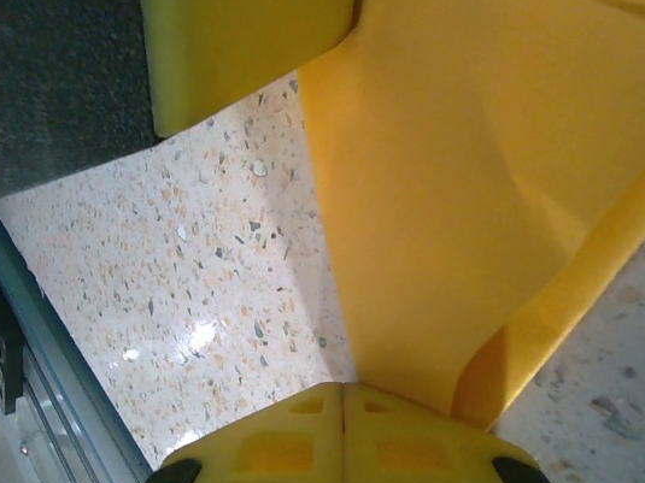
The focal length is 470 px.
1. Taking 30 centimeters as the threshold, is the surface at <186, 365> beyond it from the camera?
no
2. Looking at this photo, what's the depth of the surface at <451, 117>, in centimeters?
6.8 centimeters
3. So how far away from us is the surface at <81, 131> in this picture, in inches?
2.4 inches
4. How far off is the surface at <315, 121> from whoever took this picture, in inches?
3.5 inches
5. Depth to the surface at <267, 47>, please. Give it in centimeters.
6.7 centimeters
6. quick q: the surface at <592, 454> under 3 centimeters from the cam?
no
